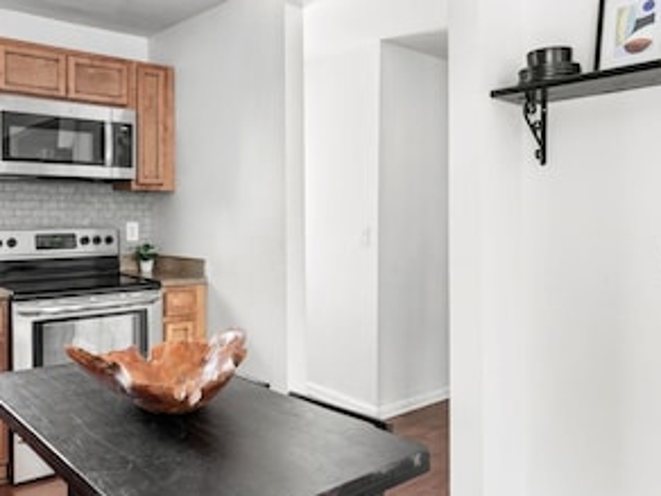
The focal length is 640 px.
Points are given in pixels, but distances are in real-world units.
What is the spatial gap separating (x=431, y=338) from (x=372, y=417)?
705 mm

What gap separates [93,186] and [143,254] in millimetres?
540

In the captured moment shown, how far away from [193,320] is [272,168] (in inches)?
42.0

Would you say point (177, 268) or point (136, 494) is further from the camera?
point (177, 268)

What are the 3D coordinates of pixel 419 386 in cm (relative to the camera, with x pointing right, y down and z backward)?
(57, 90, -432)

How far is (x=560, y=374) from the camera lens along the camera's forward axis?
2.39 meters

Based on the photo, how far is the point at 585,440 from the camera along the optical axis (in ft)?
7.68

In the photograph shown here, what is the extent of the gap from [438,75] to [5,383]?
339cm

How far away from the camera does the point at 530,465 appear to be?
2.51m

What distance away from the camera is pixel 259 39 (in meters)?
3.37

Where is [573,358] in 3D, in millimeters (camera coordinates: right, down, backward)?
(850, 385, -2353)

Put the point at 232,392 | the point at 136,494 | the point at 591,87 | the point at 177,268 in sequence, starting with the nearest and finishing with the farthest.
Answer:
the point at 136,494, the point at 232,392, the point at 591,87, the point at 177,268

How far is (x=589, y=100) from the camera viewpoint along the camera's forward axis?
7.45 ft

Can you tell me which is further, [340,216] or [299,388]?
[340,216]

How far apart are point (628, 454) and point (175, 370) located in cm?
155

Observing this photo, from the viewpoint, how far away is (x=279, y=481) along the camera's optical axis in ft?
3.83

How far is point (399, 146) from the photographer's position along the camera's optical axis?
4083 mm

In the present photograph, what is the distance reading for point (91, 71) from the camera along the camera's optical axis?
361cm

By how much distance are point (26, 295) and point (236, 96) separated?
1521 millimetres

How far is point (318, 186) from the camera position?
14.5ft

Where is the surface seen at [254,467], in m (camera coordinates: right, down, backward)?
(-0.15, 0.41, -1.22)

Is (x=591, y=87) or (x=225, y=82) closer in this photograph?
(x=591, y=87)

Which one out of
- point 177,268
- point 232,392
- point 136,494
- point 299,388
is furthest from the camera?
point 177,268
